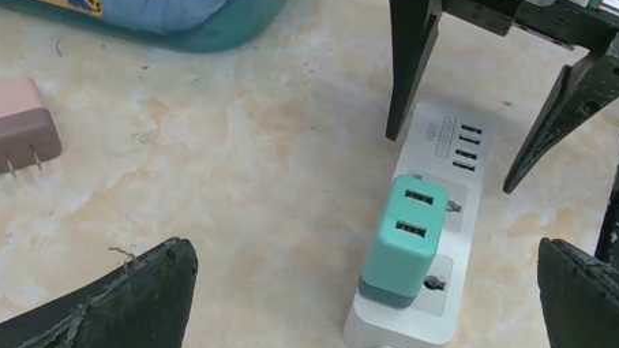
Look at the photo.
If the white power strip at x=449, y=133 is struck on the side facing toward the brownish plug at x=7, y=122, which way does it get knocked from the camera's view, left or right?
right
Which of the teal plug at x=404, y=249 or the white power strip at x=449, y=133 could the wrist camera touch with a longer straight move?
the white power strip
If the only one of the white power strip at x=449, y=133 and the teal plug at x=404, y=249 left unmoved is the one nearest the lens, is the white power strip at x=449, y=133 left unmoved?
no
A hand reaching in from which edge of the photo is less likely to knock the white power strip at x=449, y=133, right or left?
left
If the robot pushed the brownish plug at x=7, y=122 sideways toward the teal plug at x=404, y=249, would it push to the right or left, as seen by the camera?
right
